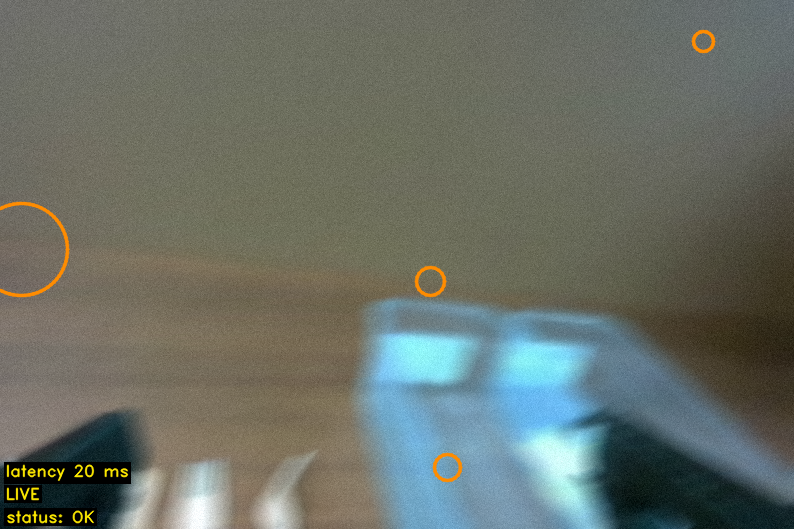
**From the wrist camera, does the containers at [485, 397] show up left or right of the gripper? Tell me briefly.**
Right, as far as I can tell.

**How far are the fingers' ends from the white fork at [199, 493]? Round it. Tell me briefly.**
It's 11 inches.

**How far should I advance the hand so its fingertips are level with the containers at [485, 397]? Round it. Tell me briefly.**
12 inches forward.

